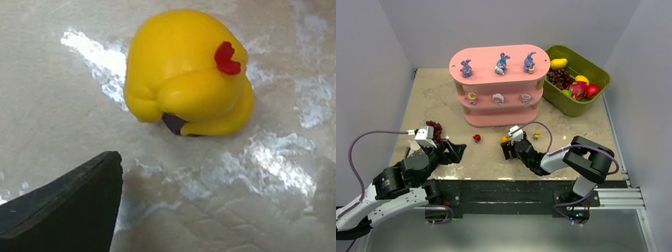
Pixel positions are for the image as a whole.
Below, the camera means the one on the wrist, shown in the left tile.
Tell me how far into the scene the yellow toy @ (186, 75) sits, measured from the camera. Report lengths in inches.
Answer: 4.4 in
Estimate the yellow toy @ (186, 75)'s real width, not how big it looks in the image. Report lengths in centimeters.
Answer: 3.3 cm
